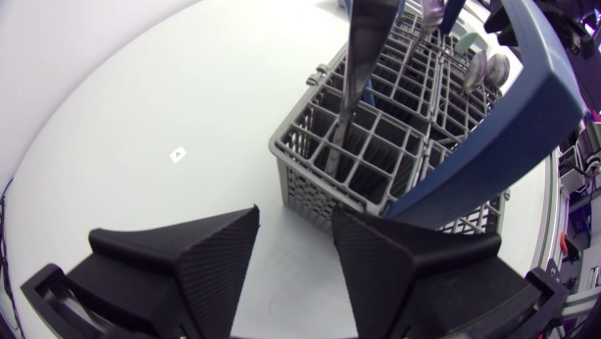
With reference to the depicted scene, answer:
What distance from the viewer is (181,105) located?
0.850ft

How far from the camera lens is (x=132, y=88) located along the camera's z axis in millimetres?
271

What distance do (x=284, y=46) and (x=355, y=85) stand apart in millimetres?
278

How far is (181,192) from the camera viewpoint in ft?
0.703

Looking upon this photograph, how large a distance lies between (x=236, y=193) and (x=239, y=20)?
1.113 ft

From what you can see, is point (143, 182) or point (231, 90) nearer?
point (143, 182)

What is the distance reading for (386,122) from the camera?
11.4 centimetres

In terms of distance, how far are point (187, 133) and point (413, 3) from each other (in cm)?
59.5

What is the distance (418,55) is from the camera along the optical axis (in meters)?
0.146

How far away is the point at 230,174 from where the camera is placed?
0.226 metres

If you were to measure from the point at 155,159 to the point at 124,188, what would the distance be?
0.189ft

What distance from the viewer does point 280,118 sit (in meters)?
0.256

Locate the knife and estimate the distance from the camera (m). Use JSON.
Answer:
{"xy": [363, 52], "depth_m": 0.077}

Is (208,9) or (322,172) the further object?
(208,9)

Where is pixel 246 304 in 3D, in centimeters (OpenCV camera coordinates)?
(-4.9, 12.6, 17.6)

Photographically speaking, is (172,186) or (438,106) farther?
(172,186)

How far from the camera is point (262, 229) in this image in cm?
20.5

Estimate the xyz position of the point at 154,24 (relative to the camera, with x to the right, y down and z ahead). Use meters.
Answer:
(-0.351, -0.341, 0.361)
